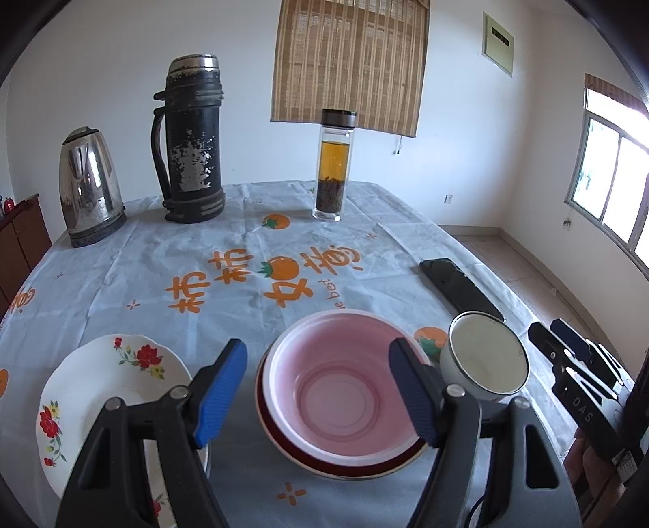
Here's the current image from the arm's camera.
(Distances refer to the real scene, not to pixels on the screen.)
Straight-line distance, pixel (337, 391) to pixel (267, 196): 489mm.
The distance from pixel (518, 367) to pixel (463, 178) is 2520mm.
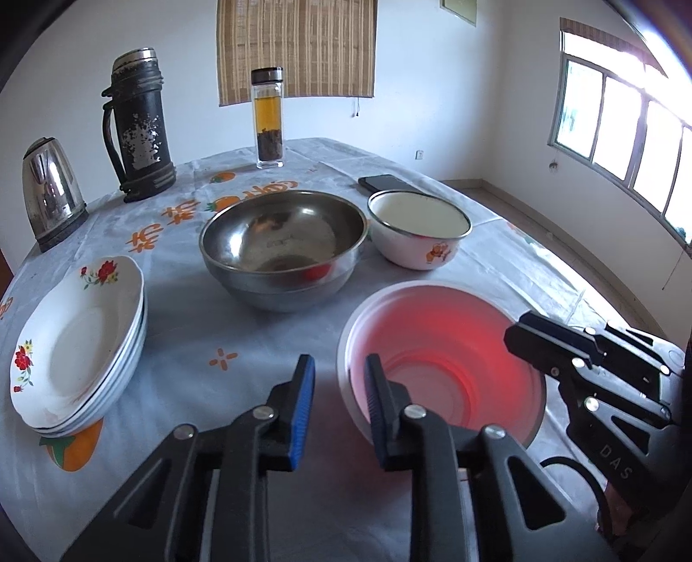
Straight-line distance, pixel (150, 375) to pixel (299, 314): 127mm.
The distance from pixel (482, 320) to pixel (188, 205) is 421mm.
